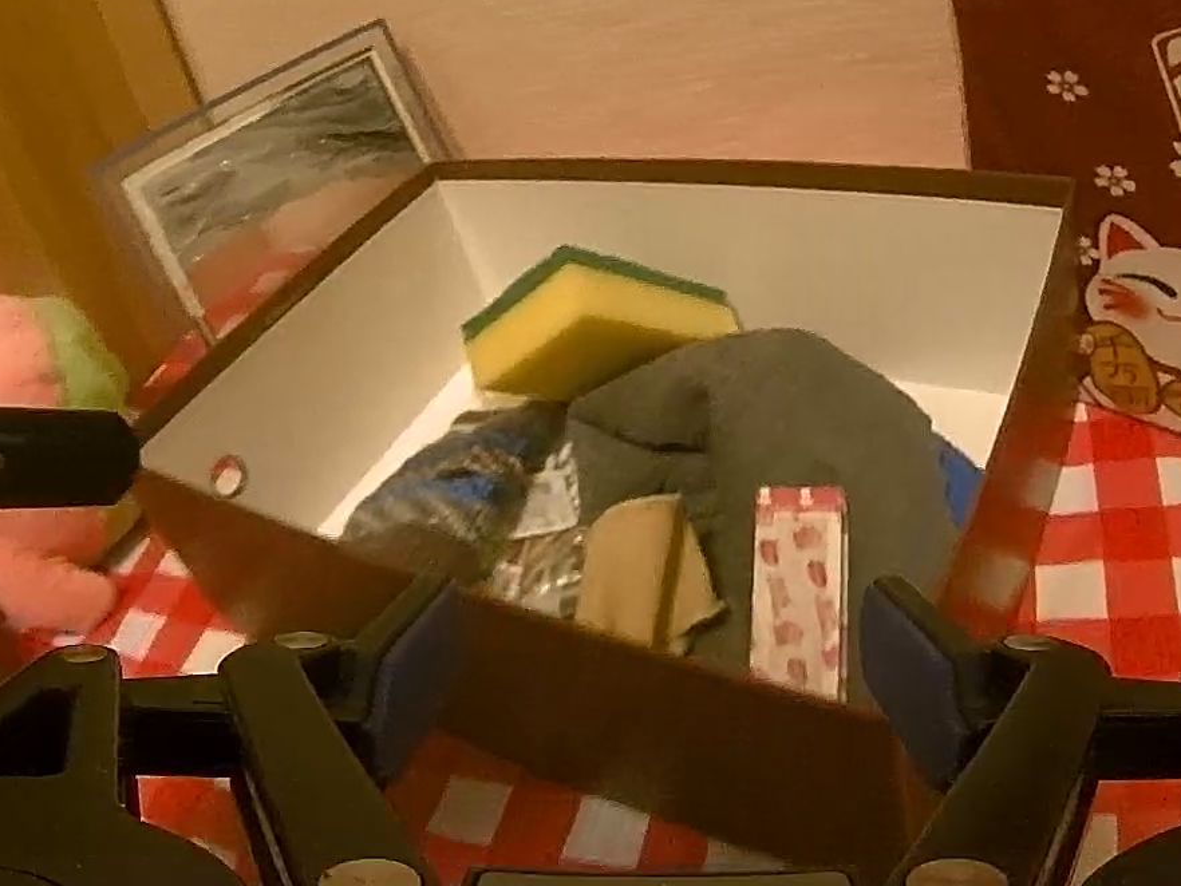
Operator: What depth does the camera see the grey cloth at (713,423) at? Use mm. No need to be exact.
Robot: 383 mm
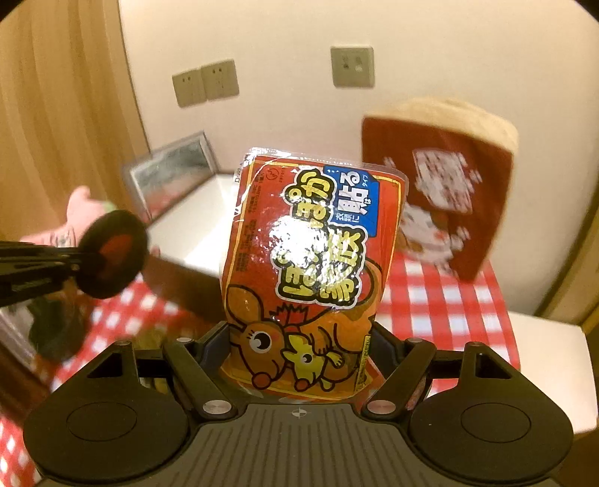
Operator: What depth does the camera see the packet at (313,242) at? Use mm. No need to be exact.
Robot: 134 mm
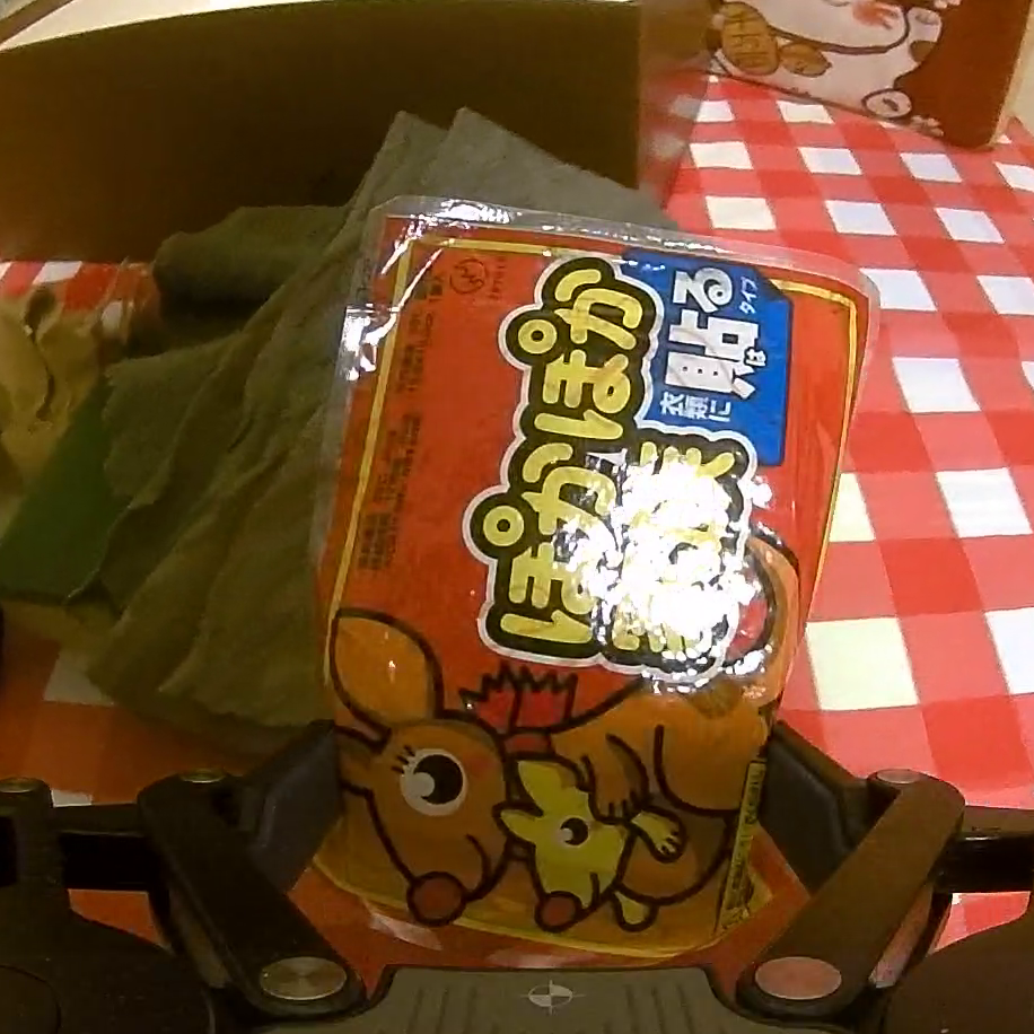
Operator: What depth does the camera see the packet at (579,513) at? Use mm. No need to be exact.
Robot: 133 mm
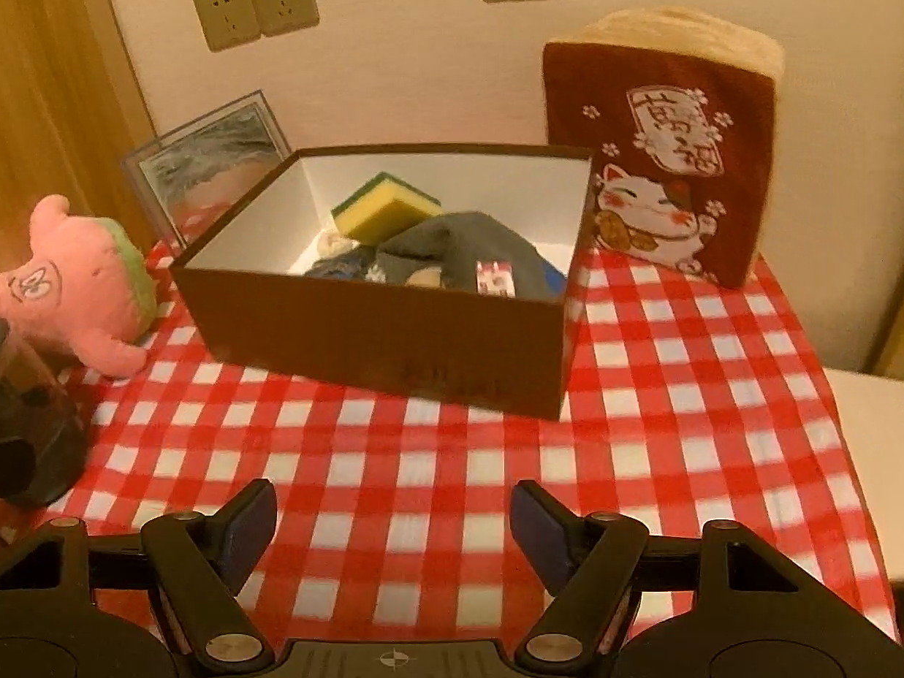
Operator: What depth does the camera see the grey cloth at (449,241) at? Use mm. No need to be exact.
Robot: 486 mm
